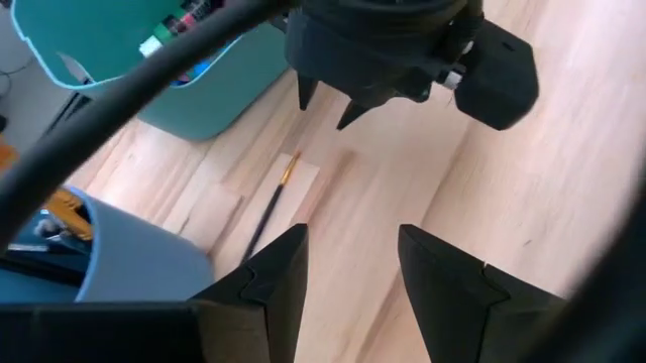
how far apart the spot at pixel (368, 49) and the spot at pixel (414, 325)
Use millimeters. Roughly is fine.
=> 181 mm
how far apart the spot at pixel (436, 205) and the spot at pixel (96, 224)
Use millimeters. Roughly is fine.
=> 211 mm
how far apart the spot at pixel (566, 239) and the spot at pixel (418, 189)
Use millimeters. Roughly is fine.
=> 100 mm
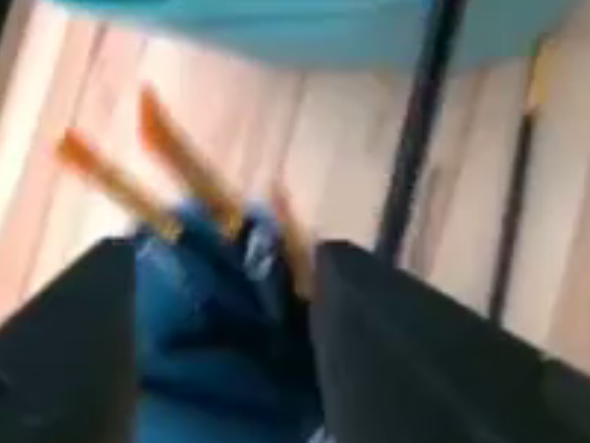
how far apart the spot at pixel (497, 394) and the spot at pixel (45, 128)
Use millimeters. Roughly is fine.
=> 409 mm
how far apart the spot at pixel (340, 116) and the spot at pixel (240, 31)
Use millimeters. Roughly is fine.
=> 89 mm
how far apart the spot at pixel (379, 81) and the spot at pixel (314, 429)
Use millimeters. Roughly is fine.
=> 141 mm
